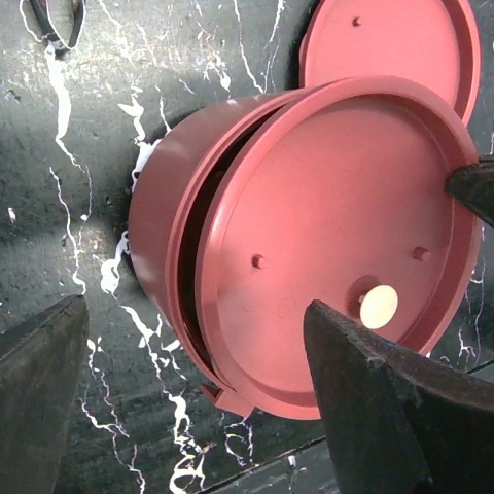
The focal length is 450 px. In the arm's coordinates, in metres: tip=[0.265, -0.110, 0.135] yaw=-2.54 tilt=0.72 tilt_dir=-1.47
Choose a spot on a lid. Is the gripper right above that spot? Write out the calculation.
Lid: at (338, 226)
Where the gripper would land: (170, 282)
Error right in the image ≈ 0.070 m
Error up in the image ≈ 0.019 m
Image right, in the arm's axes = (cos(yaw), sin(yaw)) = (cos(-2.54), sin(-2.54)) = (-0.824, -0.566)
Image up, in the arm's axes = (-sin(yaw), cos(yaw)) = (0.566, -0.824)
Move = error right * image right + error up * image up = 0.070 * (-0.824, -0.566) + 0.019 * (0.566, -0.824) = (-0.047, -0.055) m
Target = tip + move = (0.265, -0.110) + (-0.047, -0.055) = (0.218, -0.165) m
Length of the move = sqrt((-0.047)^2 + (-0.055)^2) = 0.072 m
Lined up (within 0.02 m)? 0.072 >= 0.02, so no
